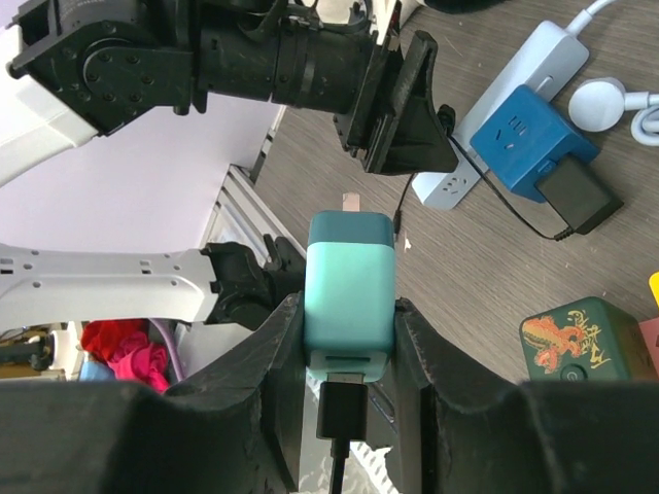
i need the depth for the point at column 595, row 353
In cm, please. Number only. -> 23.7
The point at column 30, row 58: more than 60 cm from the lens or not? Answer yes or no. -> No
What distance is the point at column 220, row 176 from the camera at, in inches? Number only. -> 30.9
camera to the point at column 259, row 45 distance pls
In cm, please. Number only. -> 28.0
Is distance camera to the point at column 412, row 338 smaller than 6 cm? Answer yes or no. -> No
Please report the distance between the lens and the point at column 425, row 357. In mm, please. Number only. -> 89
